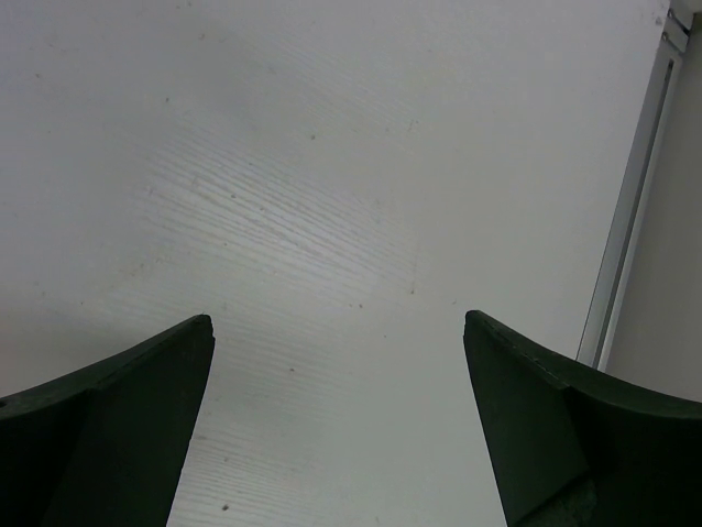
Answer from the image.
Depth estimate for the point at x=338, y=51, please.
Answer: Somewhere near 0.286 metres.
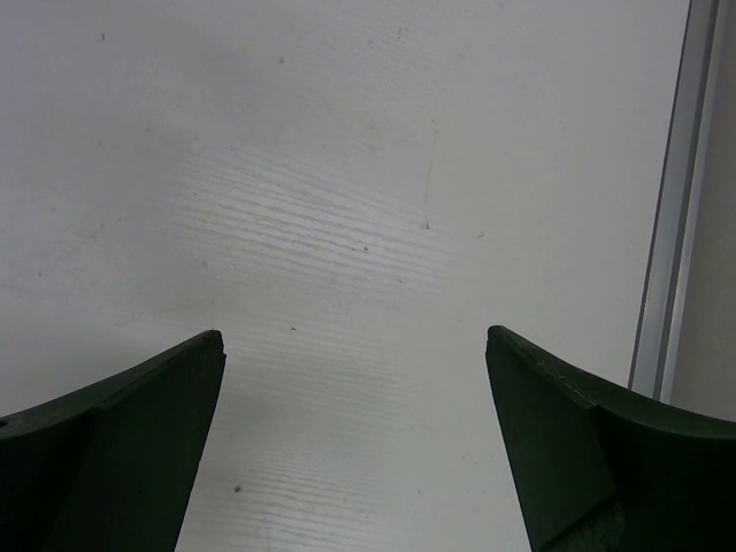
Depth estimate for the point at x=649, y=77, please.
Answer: Somewhere near 0.336 metres.
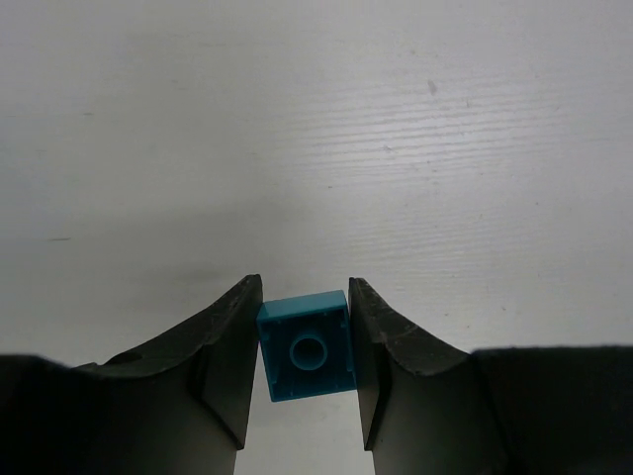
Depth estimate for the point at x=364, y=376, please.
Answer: Somewhere near 0.094 metres.
